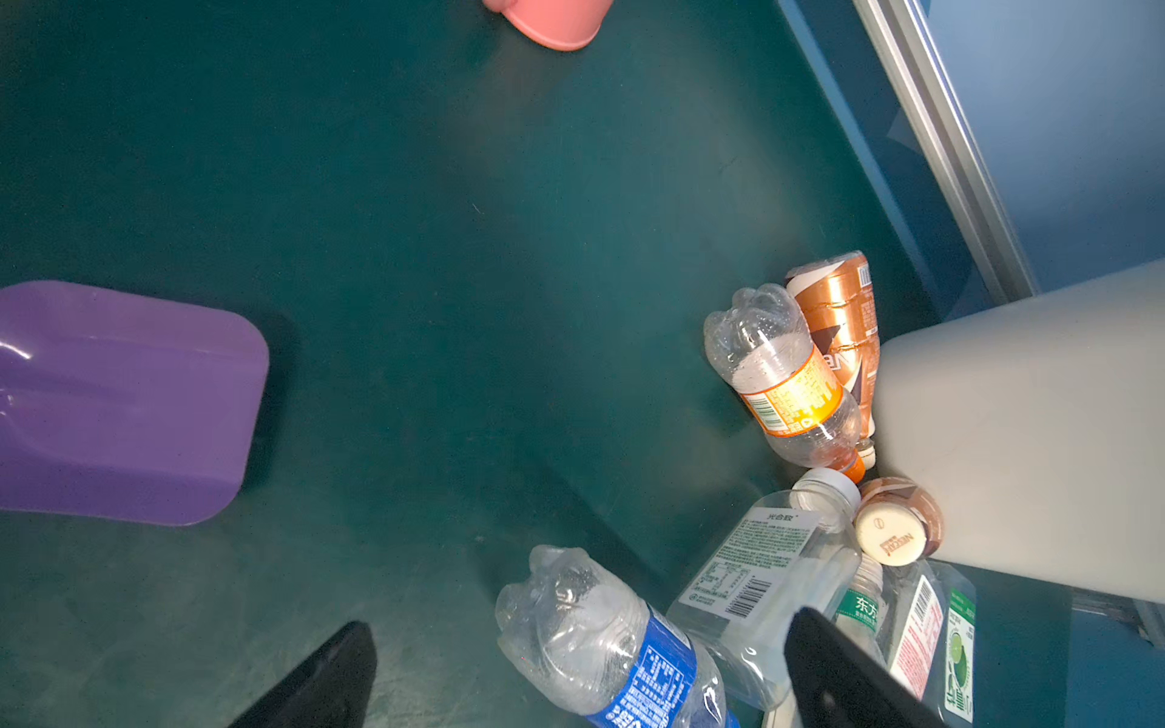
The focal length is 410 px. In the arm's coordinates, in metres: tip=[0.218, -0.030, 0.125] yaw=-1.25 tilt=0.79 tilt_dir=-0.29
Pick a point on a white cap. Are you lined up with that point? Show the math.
White cap: at (892, 532)
Spot straight below the gripper: (448, 543)
Error right in the image ~ 0.228 m
Error up in the image ~ -0.002 m
Image right, in the arm's axes = (cos(yaw), sin(yaw)) = (cos(-1.25), sin(-1.25)) = (0.315, -0.949)
Image up, in the arm's axes = (-sin(yaw), cos(yaw)) = (0.949, 0.315)
Move = error right * image right + error up * image up = 0.228 * (0.315, -0.949) + (-0.002) * (0.949, 0.315) = (0.070, -0.217) m
Goal = tip + move = (0.218, -0.030) + (0.070, -0.217) = (0.288, -0.247) m
Length of the move = sqrt(0.070**2 + (-0.217)**2) = 0.228 m
Lined up (within 0.02 m)? 0.228 >= 0.02, so no
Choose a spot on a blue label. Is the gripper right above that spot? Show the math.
Blue label: at (653, 696)
Spot straight below the gripper: (448, 543)
Error right in the image ~ 0.074 m
Error up in the image ~ -0.056 m
Image right, in the arm's axes = (cos(yaw), sin(yaw)) = (cos(-1.25), sin(-1.25)) = (0.315, -0.949)
Image up, in the arm's axes = (-sin(yaw), cos(yaw)) = (0.949, 0.315)
Move = error right * image right + error up * image up = 0.074 * (0.315, -0.949) + (-0.056) * (0.949, 0.315) = (-0.030, -0.088) m
Goal = tip + move = (0.218, -0.030) + (-0.030, -0.088) = (0.188, -0.118) m
Length of the move = sqrt((-0.030)**2 + (-0.088)**2) = 0.093 m
Lined up (within 0.02 m)? 0.093 >= 0.02, so no
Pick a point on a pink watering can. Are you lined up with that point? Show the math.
Pink watering can: at (560, 23)
Spot straight below the gripper: (448, 543)
Error right in the image ~ 0.049 m
Error up in the image ~ 0.279 m
Image right, in the arm's axes = (cos(yaw), sin(yaw)) = (cos(-1.25), sin(-1.25)) = (0.315, -0.949)
Image up, in the arm's axes = (-sin(yaw), cos(yaw)) = (0.949, 0.315)
Move = error right * image right + error up * image up = 0.049 * (0.315, -0.949) + 0.279 * (0.949, 0.315) = (0.280, 0.041) m
Goal = tip + move = (0.218, -0.030) + (0.280, 0.041) = (0.498, 0.011) m
Length of the move = sqrt(0.280**2 + 0.041**2) = 0.283 m
Lined up (within 0.02 m)? 0.283 >= 0.02, so no
